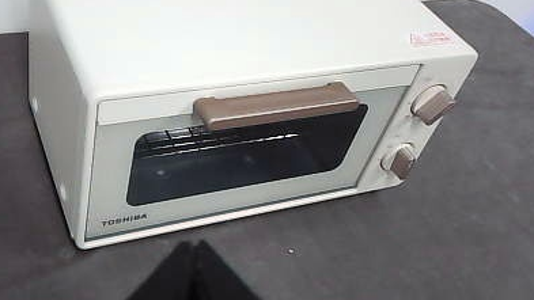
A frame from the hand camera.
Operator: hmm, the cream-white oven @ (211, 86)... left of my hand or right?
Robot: right
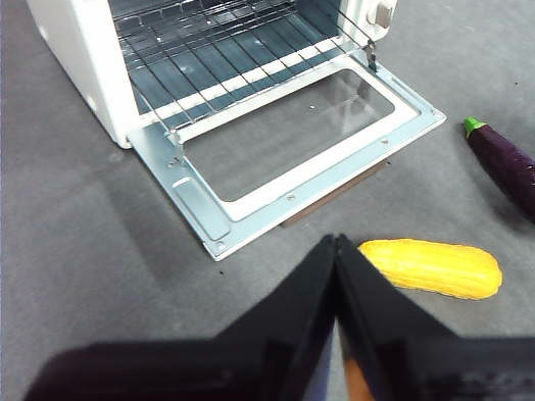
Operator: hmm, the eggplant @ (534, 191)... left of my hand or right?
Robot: right
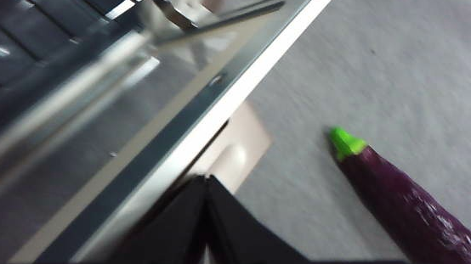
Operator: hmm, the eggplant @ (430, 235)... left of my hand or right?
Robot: right
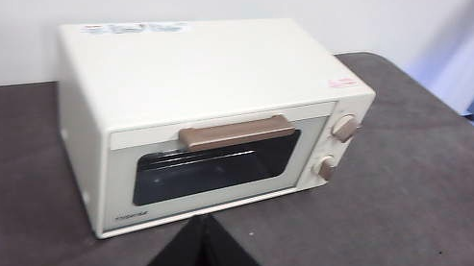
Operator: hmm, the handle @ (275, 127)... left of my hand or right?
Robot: right
